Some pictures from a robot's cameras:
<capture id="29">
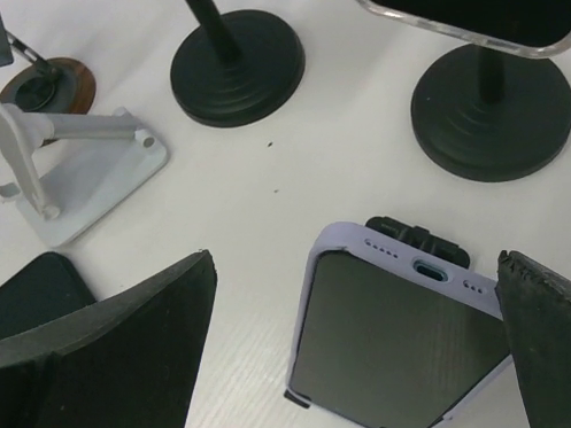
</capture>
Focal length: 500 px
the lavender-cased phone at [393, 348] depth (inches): 8
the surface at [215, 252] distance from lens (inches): 14
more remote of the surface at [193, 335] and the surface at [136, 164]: surface at [136, 164]
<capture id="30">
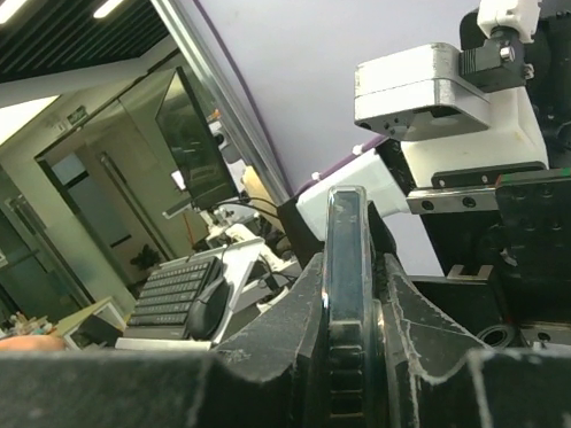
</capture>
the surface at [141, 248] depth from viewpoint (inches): 236
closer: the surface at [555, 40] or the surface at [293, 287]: surface at [293, 287]
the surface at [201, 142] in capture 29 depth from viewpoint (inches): 16
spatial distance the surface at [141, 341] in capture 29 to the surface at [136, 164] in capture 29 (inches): 12
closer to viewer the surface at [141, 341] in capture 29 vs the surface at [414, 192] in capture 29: surface at [141, 341] in capture 29
